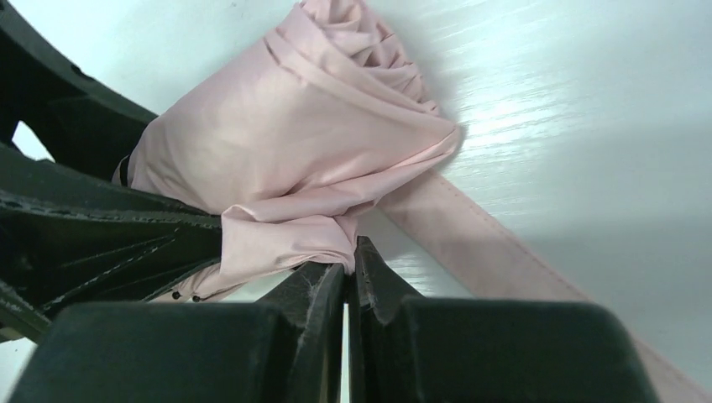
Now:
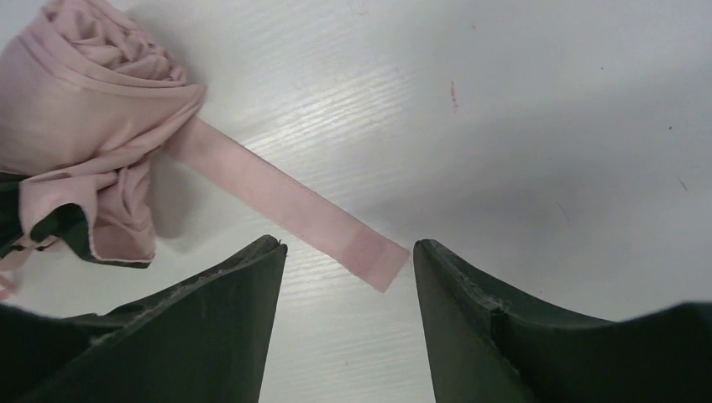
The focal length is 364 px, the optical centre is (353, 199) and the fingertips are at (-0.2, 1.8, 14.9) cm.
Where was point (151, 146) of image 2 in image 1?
[365, 197]
